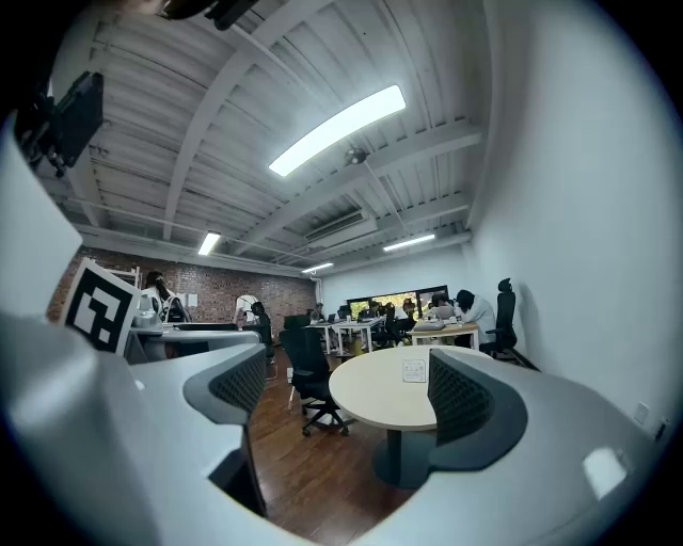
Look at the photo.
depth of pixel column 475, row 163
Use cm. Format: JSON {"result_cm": 153.8}
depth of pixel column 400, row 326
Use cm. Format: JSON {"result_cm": 384.0}
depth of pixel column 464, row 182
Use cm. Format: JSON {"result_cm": 220.3}
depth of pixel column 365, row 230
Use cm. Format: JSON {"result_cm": 320.6}
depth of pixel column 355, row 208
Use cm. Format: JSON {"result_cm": 294.5}
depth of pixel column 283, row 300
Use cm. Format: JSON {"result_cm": 508.0}
